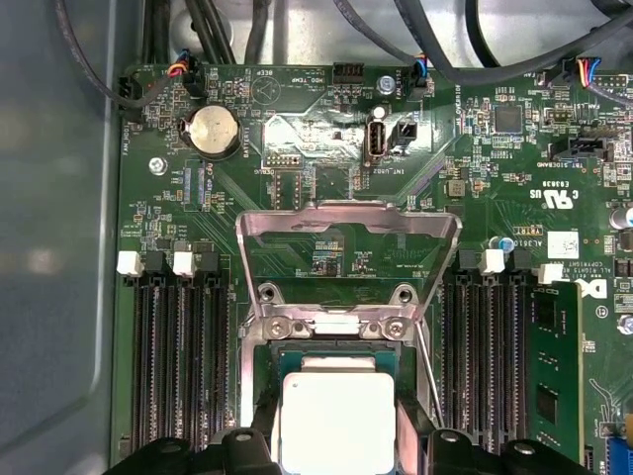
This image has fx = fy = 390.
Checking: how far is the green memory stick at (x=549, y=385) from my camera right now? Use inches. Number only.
5.6
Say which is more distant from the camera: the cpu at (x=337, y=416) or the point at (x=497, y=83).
point at (x=497, y=83)
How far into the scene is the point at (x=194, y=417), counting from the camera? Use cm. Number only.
15.6
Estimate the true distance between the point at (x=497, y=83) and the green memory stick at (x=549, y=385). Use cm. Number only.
12.2
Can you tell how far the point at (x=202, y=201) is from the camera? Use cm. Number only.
16.2
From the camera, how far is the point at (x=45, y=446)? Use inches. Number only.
4.8
